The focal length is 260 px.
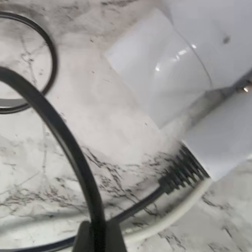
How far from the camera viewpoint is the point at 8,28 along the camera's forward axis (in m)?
0.204

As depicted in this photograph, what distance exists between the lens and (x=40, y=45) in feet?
0.662

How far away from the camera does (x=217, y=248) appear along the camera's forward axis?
0.633 ft

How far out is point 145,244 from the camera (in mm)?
197

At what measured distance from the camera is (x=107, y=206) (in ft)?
0.653

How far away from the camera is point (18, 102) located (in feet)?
0.670

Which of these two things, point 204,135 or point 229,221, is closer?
point 204,135

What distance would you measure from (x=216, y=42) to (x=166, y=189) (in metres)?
0.091

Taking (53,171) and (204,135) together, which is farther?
(53,171)

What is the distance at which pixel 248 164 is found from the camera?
7.47 inches

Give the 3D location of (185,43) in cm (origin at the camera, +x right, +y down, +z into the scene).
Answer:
(3.1, -4.2, 13.6)

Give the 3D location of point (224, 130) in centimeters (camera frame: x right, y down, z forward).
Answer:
(5.8, 0.1, 16.0)

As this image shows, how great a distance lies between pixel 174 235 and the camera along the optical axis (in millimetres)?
195

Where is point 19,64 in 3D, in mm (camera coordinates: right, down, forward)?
(-90, -49, 203)

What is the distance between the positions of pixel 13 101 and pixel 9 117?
0.013 m

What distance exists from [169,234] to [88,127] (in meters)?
0.093

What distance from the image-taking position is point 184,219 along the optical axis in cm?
19.4

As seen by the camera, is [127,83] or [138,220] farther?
[138,220]

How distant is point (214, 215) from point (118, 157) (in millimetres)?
76

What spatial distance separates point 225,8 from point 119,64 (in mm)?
60

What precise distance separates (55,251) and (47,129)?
8.5 cm
